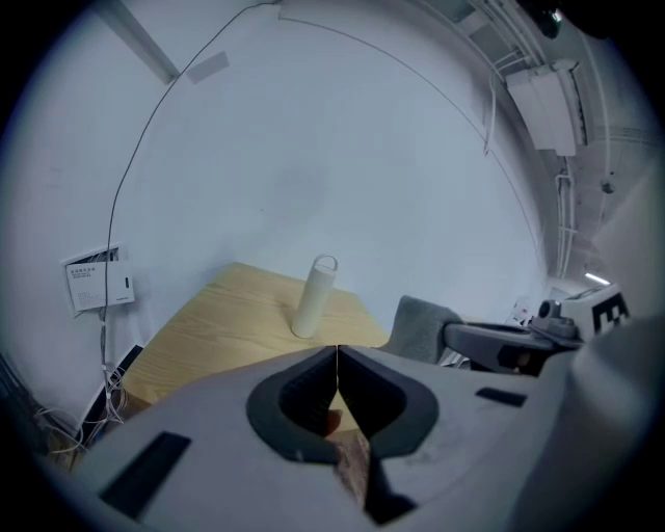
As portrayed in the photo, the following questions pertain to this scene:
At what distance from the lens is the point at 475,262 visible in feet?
3.363

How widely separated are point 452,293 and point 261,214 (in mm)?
1371

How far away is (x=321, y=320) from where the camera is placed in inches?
18.00

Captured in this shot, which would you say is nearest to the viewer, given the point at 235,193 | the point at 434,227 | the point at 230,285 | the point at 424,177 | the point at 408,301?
the point at 408,301

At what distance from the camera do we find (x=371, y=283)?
815mm

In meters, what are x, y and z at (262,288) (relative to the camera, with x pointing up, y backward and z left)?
(-0.075, -0.503, 0.244)

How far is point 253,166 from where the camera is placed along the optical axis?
52.0 cm

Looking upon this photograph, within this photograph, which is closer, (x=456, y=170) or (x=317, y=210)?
(x=317, y=210)

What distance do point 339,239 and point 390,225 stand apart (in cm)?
27.1

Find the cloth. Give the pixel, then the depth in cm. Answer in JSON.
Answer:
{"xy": [420, 326], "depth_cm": 15.3}

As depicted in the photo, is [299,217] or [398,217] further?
[398,217]

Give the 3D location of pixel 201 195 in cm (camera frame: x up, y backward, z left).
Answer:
(28.9, -49.6, 54.4)

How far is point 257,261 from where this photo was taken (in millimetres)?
640

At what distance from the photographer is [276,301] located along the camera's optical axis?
1.514ft

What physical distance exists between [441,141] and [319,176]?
766 millimetres

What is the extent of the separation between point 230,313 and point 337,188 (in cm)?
59.8

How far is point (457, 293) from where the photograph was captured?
1.069m

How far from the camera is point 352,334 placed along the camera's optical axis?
44.5cm
